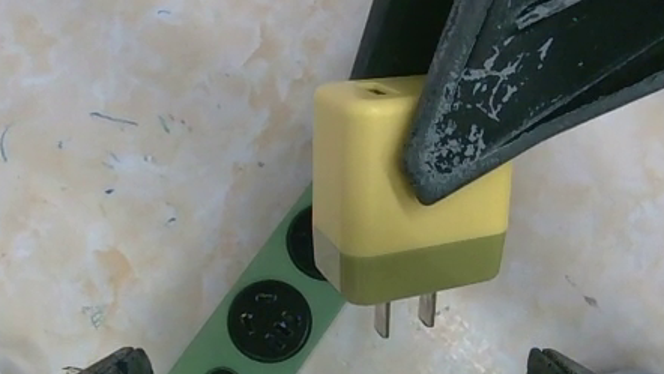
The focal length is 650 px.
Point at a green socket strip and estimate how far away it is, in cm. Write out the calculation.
Location: (268, 328)
Endpoints: (222, 301), (304, 362)
Apparent size = √((304 − 222)² + (362 − 301)²) = 102 px
True size ≈ 4.5 cm
Distance = focal length × true size ÷ apparent size = 650 × 4.5 ÷ 102 = 28.7 cm
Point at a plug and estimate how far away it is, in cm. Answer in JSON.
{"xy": [395, 194], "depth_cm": 13.3}
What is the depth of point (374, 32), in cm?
14.6
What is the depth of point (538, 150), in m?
0.347
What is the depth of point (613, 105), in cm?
12.8
